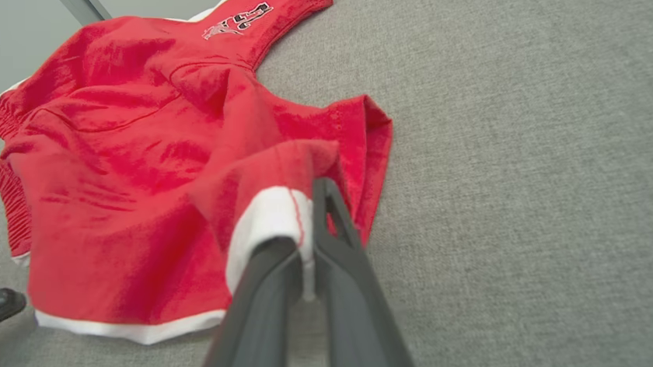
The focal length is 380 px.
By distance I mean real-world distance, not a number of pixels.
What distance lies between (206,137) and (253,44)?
80mm

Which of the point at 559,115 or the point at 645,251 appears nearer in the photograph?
the point at 645,251

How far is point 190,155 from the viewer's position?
19.2 centimetres

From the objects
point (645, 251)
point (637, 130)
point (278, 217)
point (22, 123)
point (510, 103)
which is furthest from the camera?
point (22, 123)

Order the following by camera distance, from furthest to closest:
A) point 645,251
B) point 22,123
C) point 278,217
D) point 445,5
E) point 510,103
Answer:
point 22,123 > point 445,5 > point 510,103 > point 645,251 > point 278,217

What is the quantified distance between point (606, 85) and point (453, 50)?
65 mm

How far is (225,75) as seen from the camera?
0.638 ft

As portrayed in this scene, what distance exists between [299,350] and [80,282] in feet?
0.286

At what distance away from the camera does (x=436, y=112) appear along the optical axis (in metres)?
0.172

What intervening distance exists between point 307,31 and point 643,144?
187mm

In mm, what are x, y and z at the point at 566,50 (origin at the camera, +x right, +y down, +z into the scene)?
(103, -57, 170)

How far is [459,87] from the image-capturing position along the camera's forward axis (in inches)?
6.93

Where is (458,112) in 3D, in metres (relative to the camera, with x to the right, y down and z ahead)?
(0.056, -0.031, 0.168)

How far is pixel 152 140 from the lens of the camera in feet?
0.679

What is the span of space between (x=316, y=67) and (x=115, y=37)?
16.0 cm

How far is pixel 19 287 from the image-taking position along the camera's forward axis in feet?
0.646

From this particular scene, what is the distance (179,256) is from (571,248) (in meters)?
0.140

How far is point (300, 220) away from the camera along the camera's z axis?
0.080 metres

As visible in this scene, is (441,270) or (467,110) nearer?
(441,270)

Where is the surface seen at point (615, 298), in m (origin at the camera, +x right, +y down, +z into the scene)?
(0.082, 0.032, 0.116)

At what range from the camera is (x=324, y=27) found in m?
0.245

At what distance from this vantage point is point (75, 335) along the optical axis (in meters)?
0.170

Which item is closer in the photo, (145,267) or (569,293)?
(569,293)
